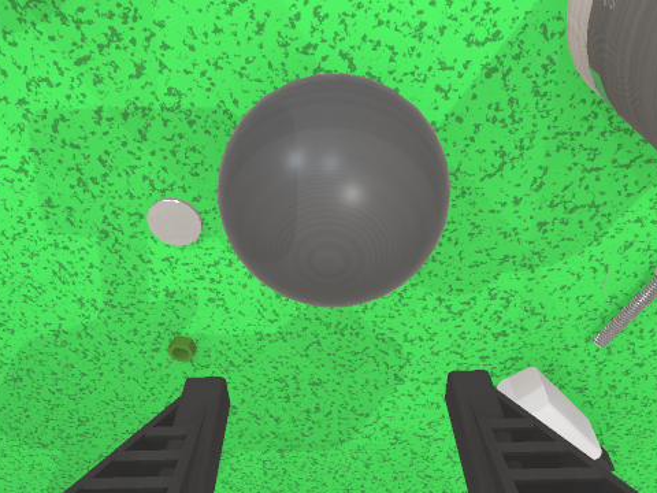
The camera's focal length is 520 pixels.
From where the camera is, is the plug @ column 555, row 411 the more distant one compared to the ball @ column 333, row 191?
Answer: Yes
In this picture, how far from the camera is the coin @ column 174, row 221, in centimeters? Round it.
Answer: 17
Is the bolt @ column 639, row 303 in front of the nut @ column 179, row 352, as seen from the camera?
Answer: Yes
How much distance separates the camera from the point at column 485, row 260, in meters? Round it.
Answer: 0.18
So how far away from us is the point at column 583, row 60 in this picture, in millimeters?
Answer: 129
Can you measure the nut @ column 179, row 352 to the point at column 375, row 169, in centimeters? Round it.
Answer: 14
